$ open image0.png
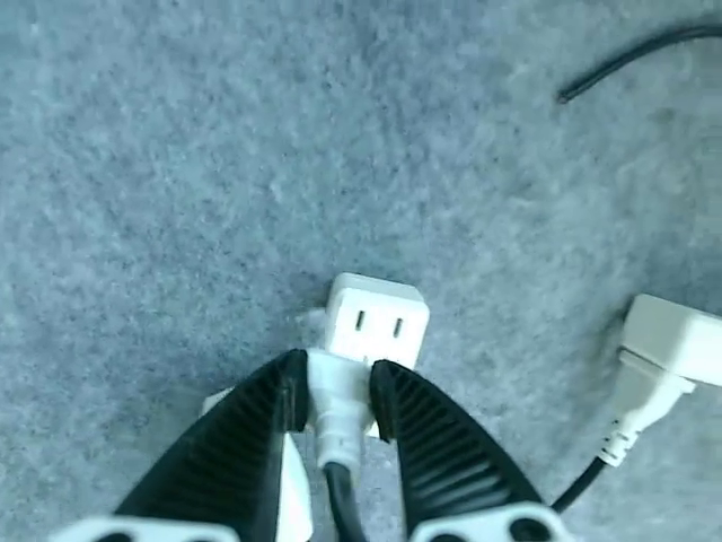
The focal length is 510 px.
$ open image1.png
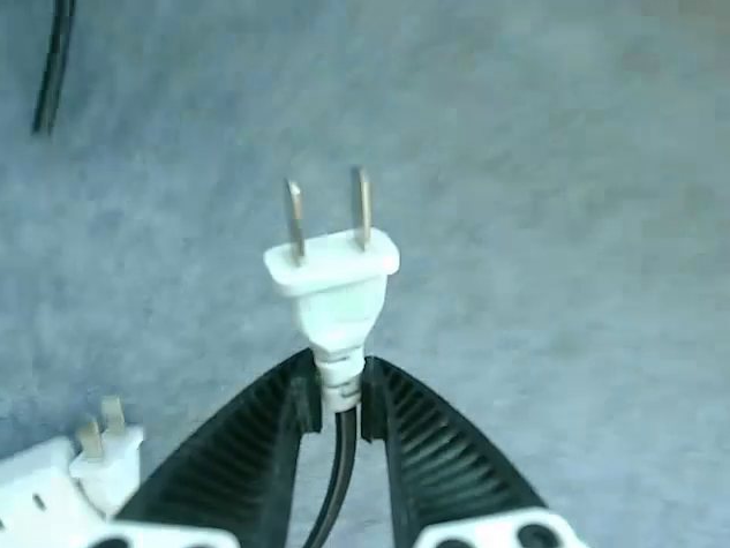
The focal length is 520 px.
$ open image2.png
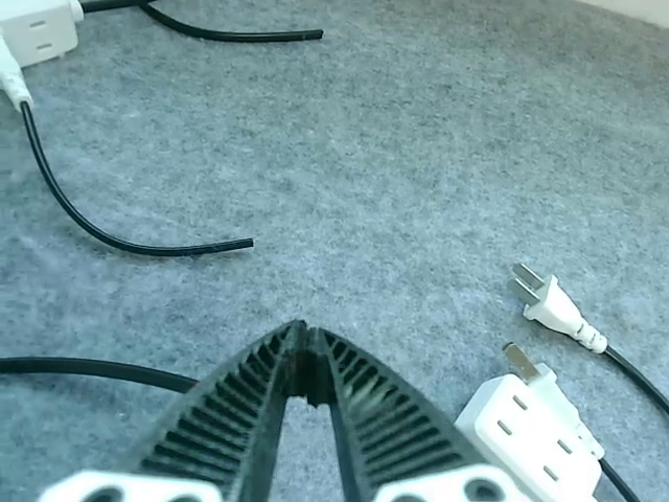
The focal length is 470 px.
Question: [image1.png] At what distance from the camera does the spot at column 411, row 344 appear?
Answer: 22.2 centimeters

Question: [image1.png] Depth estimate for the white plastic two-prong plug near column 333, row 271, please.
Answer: 10.5 centimeters

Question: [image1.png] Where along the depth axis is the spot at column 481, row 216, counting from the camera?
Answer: 22.3 centimeters

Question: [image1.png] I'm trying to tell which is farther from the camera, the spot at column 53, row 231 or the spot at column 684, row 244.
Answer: The spot at column 684, row 244

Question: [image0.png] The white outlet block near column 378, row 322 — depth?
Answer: 15.1 centimeters

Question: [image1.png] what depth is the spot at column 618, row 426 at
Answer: 27.2 centimeters

